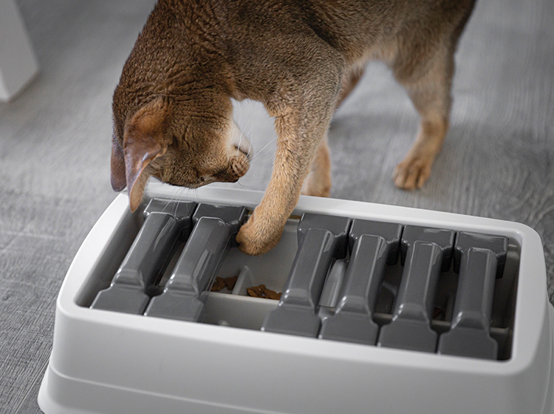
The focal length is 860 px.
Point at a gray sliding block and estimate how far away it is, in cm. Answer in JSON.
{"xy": [417, 287], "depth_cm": 60.7}
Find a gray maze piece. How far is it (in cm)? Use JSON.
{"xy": [474, 296], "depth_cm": 59.8}
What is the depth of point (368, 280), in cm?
61.6
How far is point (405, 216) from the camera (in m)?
0.664
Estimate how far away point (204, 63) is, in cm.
68.9
